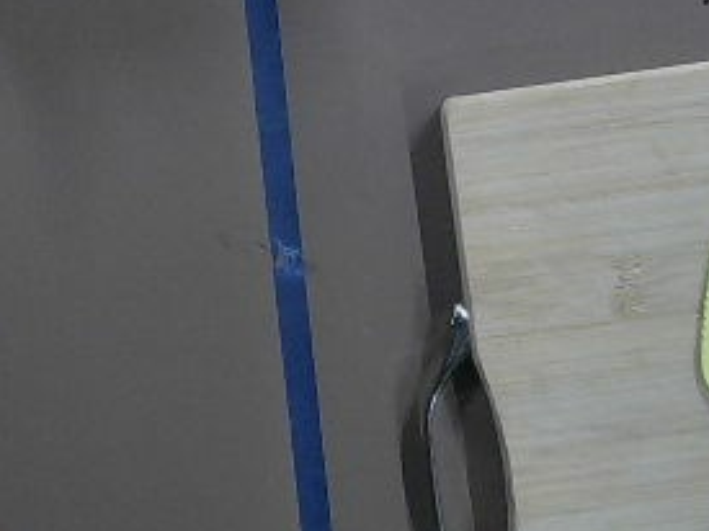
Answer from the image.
**Question:** What's the depth to the surface at [295, 207]? Use metres. Answer in JSON.
**Answer:** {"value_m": 0.374}

**Question:** Depth reading at the surface at [163, 475]? Use metres. Answer in JSON.
**Answer:** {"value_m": 0.385}

**Question:** What's the camera's distance to the surface at [687, 199]? Use metres. Answer in JSON.
**Answer:** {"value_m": 0.356}

**Question:** What's the distance to the surface at [42, 197] from the camera position? Use metres. Answer in JSON.
**Answer:** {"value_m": 0.377}

**Question:** i need the depth for the surface at [58, 104]
Use metres. Answer in JSON.
**Answer:** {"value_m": 0.373}

**Question:** Depth of the surface at [297, 429] from the viewer? Use metres. Answer in JSON.
**Answer:** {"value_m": 0.382}

**Question:** What's the z-distance of the surface at [259, 485] from the camera? Use metres. Answer in JSON.
**Answer:** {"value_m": 0.384}

